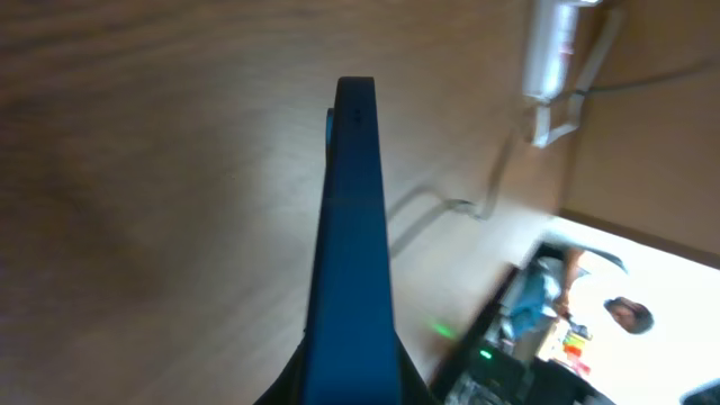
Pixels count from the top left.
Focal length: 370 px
If you measured straight from the spot at pixel (534, 210) to the spot at pixel (251, 300) with a ruler, what would you get? 60.4cm
What's the distance from my viewpoint to the spot at pixel (570, 152)? 76.5cm
What is the distance between the camera and the spot at pixel (318, 287)? 7.7cm
Is the spot at pixel (251, 300) further away from the camera than the spot at pixel (241, 117)? True or false? True
